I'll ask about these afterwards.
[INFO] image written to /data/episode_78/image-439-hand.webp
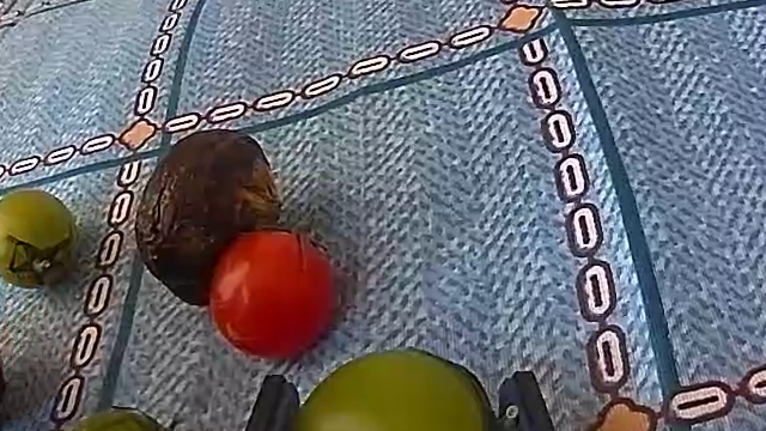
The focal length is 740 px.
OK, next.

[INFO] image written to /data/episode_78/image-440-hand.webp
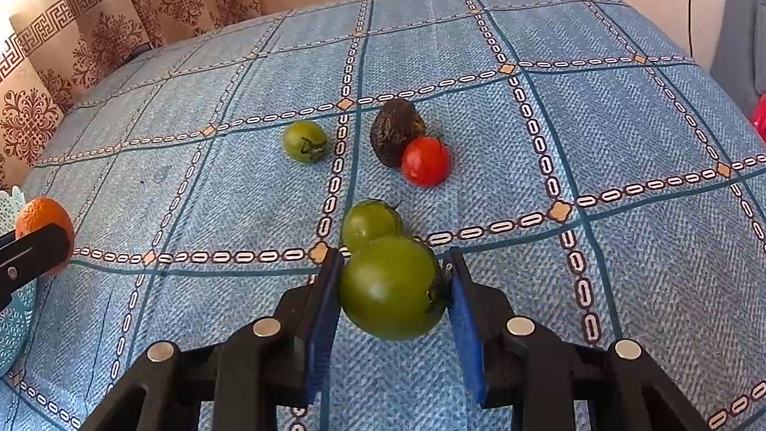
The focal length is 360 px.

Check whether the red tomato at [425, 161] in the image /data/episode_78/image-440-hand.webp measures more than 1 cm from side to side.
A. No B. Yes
B.
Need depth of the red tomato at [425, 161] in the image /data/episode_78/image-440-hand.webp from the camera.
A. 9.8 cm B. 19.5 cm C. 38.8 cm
B.
